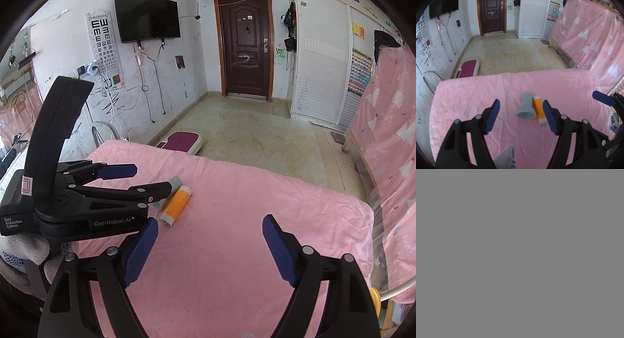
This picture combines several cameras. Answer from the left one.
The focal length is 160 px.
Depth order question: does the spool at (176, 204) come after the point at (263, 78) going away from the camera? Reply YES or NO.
NO
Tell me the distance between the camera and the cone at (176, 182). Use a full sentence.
The camera's distance to the cone at (176, 182) comes out to 0.21 m.
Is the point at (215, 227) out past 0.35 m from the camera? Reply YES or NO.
NO
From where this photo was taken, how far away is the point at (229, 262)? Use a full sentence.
By my estimate, the point at (229, 262) is 0.15 m from the camera.
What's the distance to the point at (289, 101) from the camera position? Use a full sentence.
The camera sees the point at (289, 101) at a depth of 1.94 m.
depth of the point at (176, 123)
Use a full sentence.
The point at (176, 123) appears at a camera distance of 1.99 m.
